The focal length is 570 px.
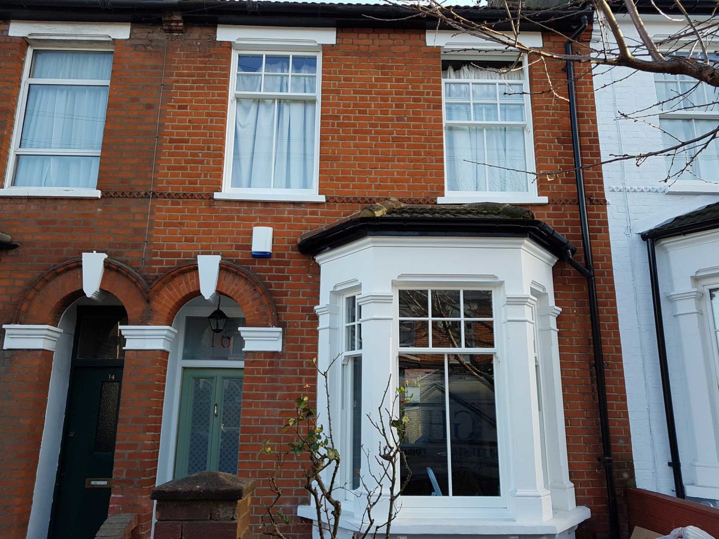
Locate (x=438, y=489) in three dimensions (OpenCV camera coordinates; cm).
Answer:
(71, 200, 516)

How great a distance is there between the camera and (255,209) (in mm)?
6406

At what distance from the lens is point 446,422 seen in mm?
5332

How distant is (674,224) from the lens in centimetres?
603

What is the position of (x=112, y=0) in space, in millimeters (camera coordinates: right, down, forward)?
(-2906, -3164, 6699)

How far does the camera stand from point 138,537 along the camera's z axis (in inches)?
217

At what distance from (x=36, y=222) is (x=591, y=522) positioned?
666 cm

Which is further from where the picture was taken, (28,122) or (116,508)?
(28,122)

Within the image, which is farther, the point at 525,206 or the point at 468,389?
the point at 525,206

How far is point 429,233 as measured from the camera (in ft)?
18.1

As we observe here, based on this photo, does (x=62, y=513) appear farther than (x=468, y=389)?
Yes

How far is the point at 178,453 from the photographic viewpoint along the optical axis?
21.6 ft

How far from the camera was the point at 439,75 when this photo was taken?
6875 millimetres

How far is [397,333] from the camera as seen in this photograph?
5445mm

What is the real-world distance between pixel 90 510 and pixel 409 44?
664 cm

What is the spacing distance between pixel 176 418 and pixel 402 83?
15.7ft

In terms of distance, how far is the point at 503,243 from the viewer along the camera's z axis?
5.58 meters

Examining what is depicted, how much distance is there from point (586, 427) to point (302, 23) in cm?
562

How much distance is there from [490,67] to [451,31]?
2.20 ft

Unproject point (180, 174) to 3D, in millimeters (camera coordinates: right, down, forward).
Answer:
(-2039, -1087, 6516)

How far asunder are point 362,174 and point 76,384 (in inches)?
166
